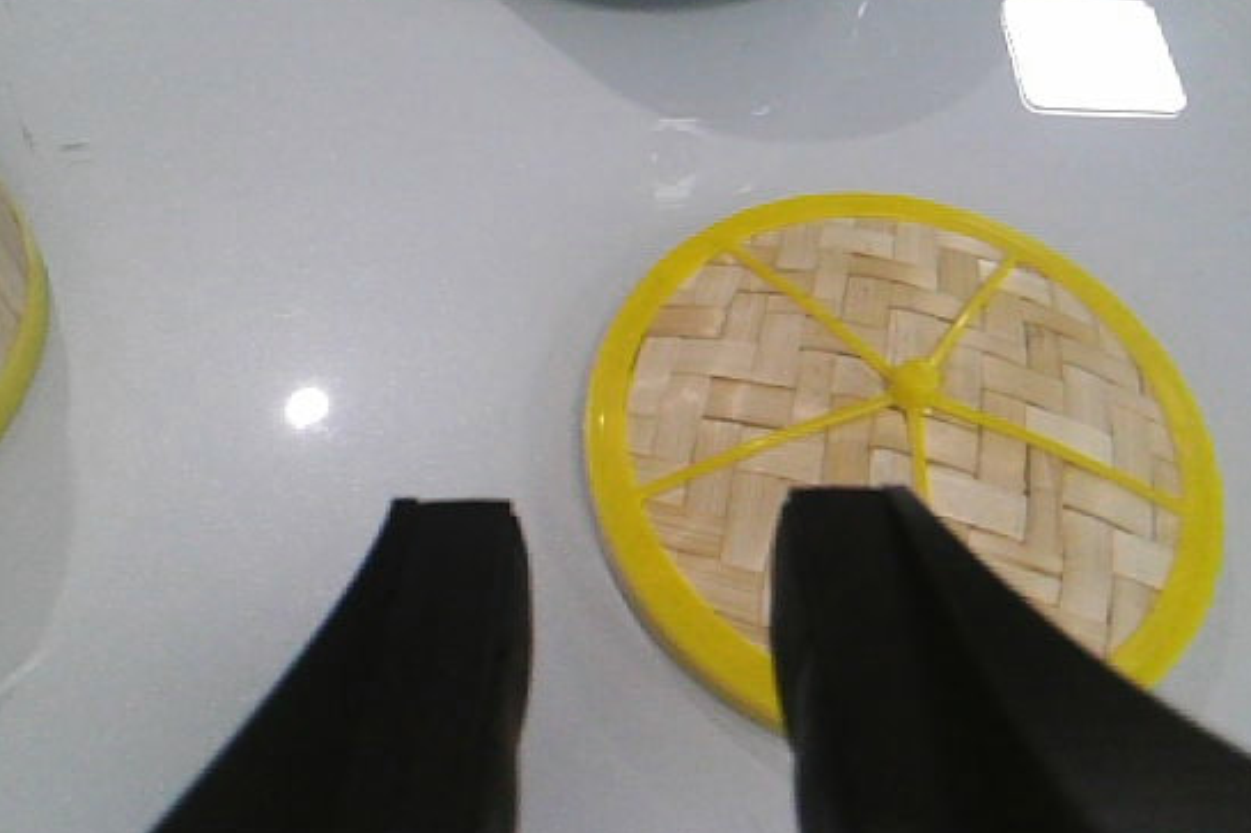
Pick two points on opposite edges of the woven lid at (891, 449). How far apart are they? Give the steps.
Physical size ~ 22.1 cm
Edge pixels: (589, 485), (1200, 414)
Apparent size = sqrt((1200 - 589)**2 + (485 - 414)**2) = 615 px
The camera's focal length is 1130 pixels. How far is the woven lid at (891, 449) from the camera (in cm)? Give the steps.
Distance = focal length * physical size / apparent size = 1130 * 22.1 / 615 = 40.6 cm
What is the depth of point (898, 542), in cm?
10.2
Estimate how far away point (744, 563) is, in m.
0.361
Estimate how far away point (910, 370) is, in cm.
37.8
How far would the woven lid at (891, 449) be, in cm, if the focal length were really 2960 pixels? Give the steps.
Distance = focal length * physical size / apparent size = 2960 * 22.1 / 615 = 106.4 cm
